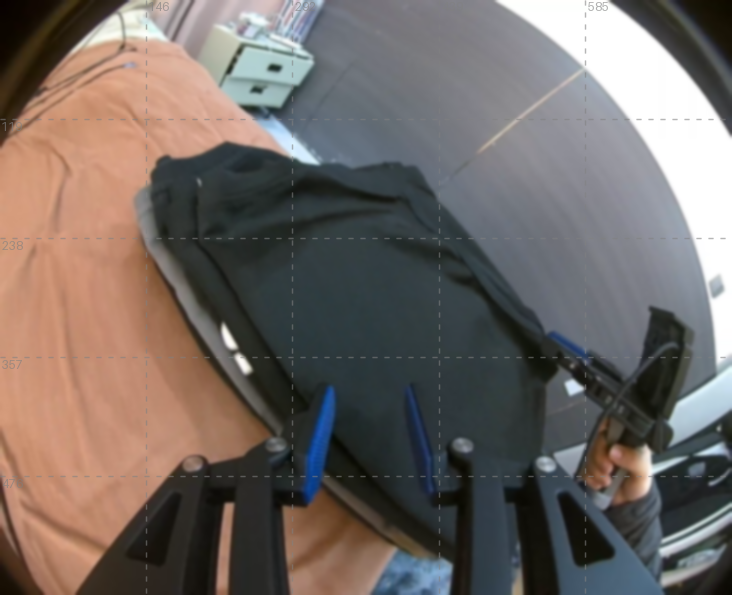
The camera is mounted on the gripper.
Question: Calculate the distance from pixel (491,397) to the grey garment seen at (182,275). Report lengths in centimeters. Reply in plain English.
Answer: Close to 25.0 centimeters.

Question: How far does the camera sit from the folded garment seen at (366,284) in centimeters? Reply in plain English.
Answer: Roughly 19.2 centimeters from the viewpoint.

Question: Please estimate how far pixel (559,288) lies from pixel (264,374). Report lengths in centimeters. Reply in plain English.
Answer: Best guess: 113.9 centimeters.

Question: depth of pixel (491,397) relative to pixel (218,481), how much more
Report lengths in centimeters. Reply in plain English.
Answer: Something like 15.5 centimeters.

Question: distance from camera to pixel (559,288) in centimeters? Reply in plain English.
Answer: I'd estimate 93.0 centimeters.

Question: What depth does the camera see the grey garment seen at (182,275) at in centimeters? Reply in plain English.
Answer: It's roughly 14.9 centimeters from the lens.

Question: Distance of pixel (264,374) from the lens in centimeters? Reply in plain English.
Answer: Roughly 13.7 centimeters from the viewpoint.

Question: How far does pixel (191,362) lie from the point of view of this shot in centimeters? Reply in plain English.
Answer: Close to 18.0 centimeters.

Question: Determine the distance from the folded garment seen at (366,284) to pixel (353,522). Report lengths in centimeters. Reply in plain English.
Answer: Approximately 19.7 centimeters.

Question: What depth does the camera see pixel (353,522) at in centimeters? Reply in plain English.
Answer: It's roughly 19.6 centimeters from the lens.

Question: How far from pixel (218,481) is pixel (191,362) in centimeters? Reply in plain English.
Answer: 14.9 centimeters or so.

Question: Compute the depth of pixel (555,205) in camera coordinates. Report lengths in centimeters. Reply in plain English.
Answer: Estimated at 80.5 centimeters.

